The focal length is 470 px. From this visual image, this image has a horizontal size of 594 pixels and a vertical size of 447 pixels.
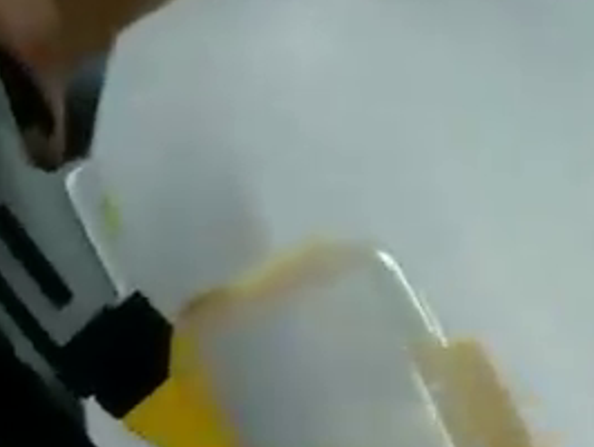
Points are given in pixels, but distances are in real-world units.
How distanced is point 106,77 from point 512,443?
54.8 centimetres

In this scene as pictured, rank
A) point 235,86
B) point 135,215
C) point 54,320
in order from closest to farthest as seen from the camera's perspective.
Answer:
point 54,320 < point 135,215 < point 235,86

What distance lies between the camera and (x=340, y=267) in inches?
10.01

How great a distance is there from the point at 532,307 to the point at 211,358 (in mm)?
174

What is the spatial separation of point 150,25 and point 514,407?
583 mm

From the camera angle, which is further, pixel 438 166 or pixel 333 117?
pixel 333 117

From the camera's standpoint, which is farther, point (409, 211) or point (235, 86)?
point (235, 86)

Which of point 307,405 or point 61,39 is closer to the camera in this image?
point 307,405

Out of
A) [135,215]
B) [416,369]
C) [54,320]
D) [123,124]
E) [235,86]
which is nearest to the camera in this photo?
[54,320]

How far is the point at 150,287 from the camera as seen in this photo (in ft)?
0.999

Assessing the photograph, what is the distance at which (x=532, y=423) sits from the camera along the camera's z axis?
0.173 meters

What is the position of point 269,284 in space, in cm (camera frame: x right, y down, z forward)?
(-1.6, 3.4, 26.7)

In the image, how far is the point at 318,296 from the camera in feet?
0.822

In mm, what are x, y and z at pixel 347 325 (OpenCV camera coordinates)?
(24, 51, 235)

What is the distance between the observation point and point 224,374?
0.250 metres

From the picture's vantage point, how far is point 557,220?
0.217 metres

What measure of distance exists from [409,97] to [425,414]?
204 mm

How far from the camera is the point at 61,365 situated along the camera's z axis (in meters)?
0.095

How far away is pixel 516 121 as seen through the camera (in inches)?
10.23

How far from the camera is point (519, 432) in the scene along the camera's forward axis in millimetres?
174

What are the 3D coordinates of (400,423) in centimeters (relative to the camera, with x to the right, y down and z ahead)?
(4.3, 9.1, 19.9)

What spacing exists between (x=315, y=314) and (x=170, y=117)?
0.243 metres

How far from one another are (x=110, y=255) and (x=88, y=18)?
2.061 m
